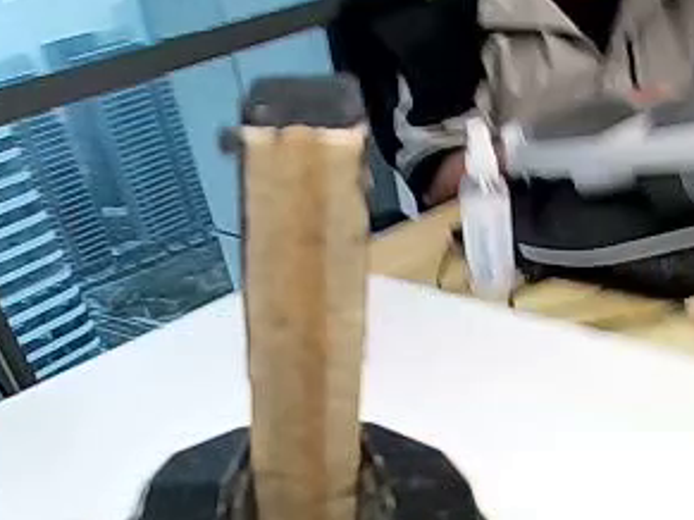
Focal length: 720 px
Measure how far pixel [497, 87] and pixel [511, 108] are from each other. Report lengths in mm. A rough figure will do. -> 39
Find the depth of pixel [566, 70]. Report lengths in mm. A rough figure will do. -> 1208
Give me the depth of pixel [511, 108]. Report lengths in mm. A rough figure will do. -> 1203
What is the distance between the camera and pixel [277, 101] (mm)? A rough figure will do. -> 78
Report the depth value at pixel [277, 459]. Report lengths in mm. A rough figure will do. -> 79
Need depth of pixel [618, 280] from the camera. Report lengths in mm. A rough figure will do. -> 603
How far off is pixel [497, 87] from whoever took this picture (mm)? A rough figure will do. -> 1200
